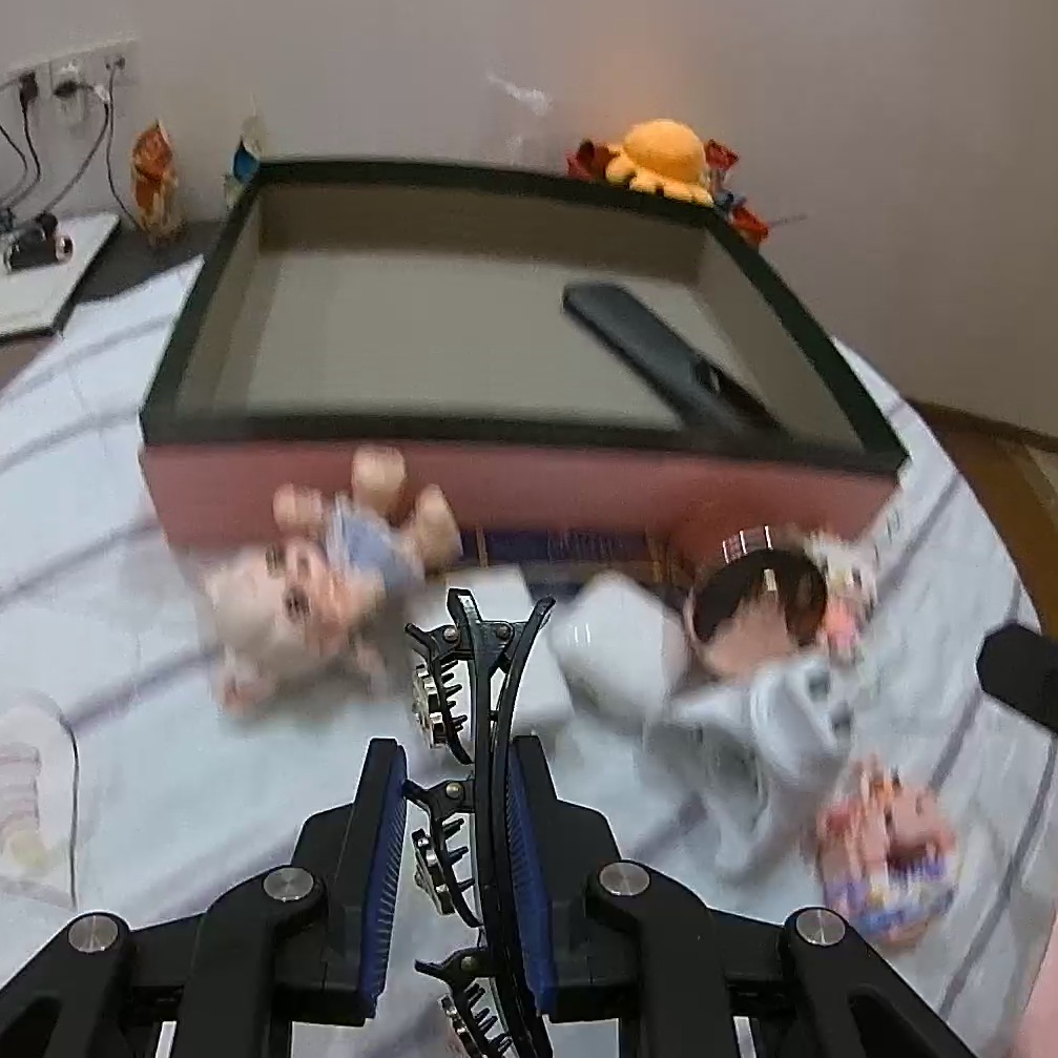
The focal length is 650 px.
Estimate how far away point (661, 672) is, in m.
0.192
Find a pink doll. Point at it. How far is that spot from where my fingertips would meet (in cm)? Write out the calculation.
Where the fingertips would meet: pixel (445, 760), depth ≈ 13.1 cm
Pink doll: pixel (290, 608), depth ≈ 17.6 cm
Forward = object depth - fingertip depth = 17.6 - 13.1 = 4.5 cm
Right of the fingertips ≈ -4.3 cm
Down from the fingertips ≈ -3.0 cm
Total distance = √(forward² + right² + down²) = √(4.5² + (-4.3)² + (-3.0)²) = 6.9 cm
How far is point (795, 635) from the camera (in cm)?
18.3
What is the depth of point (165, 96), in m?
0.786
